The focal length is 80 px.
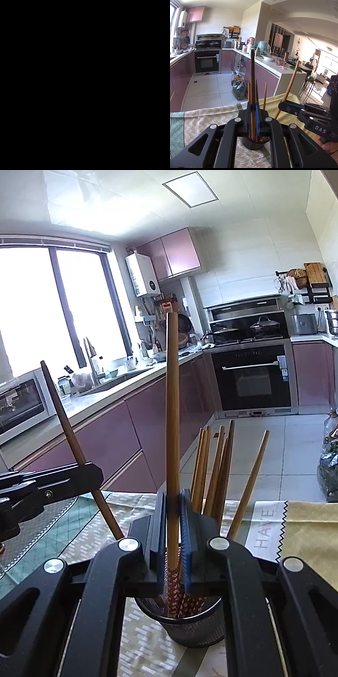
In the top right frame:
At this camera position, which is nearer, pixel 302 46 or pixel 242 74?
pixel 242 74

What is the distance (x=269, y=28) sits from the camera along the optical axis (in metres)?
2.85

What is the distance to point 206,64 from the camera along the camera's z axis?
1.98 metres

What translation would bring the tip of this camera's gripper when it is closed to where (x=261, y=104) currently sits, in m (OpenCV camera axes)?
(0.043, 0.074, 0.279)

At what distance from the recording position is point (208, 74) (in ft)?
6.97

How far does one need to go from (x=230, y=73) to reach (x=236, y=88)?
121.1cm

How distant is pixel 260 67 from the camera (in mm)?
1024

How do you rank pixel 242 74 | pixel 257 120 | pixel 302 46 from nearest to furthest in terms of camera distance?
1. pixel 257 120
2. pixel 242 74
3. pixel 302 46

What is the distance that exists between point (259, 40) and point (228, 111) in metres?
1.79

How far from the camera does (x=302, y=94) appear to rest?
243.3cm

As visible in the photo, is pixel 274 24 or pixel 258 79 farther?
pixel 274 24

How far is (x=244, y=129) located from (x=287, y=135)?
4.3 cm

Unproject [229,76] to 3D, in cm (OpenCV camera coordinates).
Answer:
(-72.6, -21.9, 225.6)

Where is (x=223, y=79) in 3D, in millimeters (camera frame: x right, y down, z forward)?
(-821, -117, 2050)

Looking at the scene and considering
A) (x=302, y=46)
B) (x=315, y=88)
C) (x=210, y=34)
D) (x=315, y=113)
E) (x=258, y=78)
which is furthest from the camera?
(x=302, y=46)

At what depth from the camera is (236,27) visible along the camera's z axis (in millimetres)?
2212

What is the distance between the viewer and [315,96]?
2647 millimetres

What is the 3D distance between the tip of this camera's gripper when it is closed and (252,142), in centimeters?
11.3

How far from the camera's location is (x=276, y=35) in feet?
10.21

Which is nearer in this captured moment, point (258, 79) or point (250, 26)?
point (258, 79)

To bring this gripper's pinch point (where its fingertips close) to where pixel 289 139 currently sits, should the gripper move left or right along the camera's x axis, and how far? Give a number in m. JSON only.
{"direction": "right", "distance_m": 0.036}

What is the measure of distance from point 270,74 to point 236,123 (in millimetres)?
812

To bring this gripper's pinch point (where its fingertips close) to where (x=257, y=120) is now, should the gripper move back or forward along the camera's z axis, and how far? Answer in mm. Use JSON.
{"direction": "back", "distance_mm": 53}

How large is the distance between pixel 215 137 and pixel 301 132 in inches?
3.03

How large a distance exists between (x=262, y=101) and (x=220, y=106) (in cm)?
105.9

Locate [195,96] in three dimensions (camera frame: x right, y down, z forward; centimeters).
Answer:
(-117.8, 25.6, 127.0)

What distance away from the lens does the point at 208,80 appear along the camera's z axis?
1.89 metres
